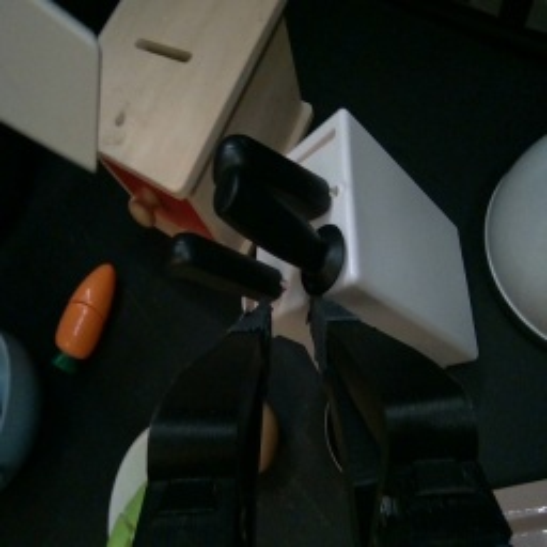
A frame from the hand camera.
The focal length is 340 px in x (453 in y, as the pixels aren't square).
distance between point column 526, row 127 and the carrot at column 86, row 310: 0.412 m
